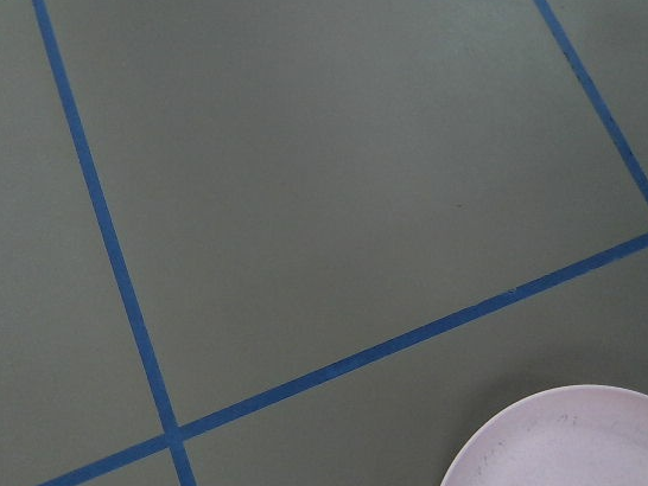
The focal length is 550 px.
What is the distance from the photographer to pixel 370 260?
1.374 ft

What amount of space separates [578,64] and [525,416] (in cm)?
29.1

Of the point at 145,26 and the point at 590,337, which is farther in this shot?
the point at 145,26

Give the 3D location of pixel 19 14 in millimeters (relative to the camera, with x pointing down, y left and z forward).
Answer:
(-194, 258, 475)

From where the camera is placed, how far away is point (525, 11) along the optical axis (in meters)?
0.472

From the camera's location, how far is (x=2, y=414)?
393 millimetres

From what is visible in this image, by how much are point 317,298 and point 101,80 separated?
0.254 m

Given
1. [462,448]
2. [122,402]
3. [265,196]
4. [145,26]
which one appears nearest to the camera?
[462,448]

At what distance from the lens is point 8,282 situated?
417 mm

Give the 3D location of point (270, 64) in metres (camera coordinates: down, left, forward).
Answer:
(-0.148, 0.045, 0.461)

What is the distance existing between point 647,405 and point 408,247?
19.7cm

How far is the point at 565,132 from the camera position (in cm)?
44.3

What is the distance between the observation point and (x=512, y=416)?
37.1cm

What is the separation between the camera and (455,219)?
1.397 ft

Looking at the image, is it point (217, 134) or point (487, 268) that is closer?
point (487, 268)

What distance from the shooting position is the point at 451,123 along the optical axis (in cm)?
44.6

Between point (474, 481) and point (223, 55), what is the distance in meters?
0.381

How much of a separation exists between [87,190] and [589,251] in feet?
1.282

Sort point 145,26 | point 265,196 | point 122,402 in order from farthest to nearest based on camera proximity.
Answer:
point 145,26 > point 265,196 > point 122,402

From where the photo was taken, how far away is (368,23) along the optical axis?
1.544 ft

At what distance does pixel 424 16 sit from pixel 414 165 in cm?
13.7

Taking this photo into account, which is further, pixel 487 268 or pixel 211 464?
pixel 487 268

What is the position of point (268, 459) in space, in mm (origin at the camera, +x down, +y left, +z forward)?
(151, 38, 384)
